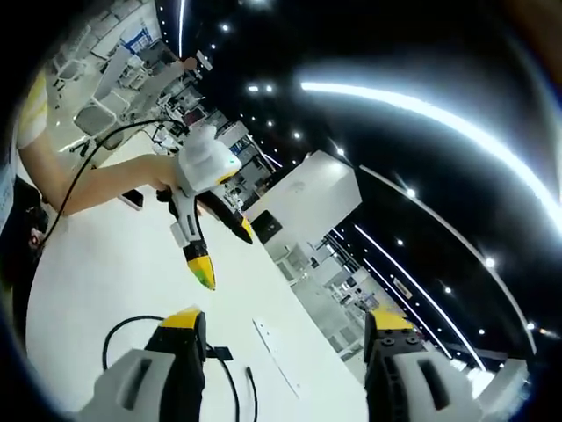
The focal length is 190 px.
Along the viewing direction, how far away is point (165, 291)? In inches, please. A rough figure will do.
Roughly 12 in
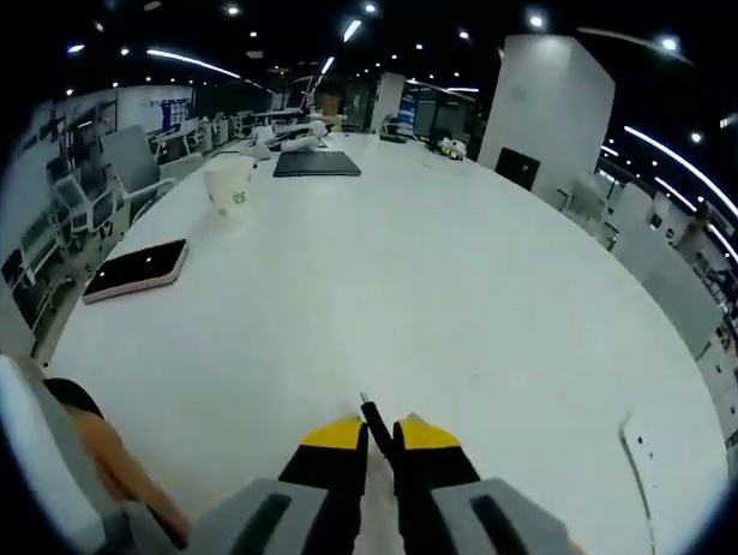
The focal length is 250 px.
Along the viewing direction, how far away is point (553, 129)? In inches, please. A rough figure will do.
Roughly 66 in
